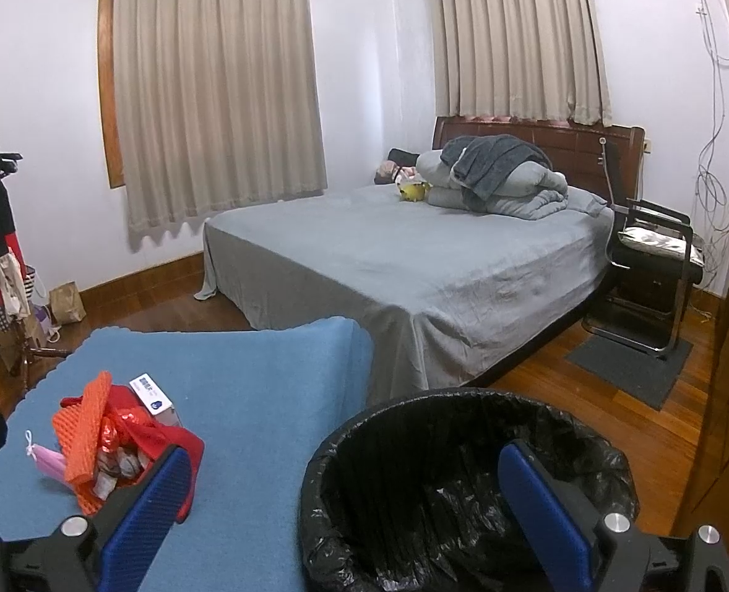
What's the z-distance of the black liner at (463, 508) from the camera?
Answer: I'd say 44 centimeters.
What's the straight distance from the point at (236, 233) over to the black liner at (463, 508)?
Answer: 164 centimeters or so.
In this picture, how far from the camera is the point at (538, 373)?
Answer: Estimated at 132 centimeters.
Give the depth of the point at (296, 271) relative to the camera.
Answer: The depth is 130 centimeters.
